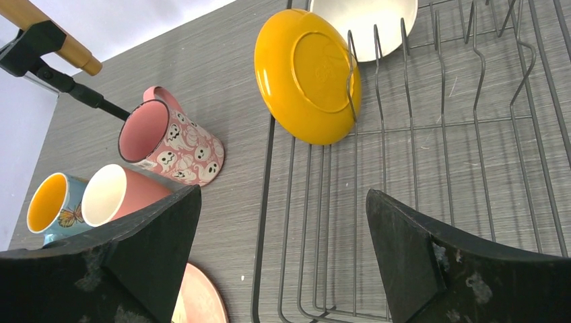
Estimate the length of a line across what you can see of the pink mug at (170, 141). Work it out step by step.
Real size ≈ 13.7 cm
Endpoints: (131, 115), (218, 172)
Size in pixels = √((218 - 131)² + (172 - 115)²) = 104 px
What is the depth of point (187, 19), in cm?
61.8
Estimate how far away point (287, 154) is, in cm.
39.7
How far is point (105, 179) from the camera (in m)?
0.396
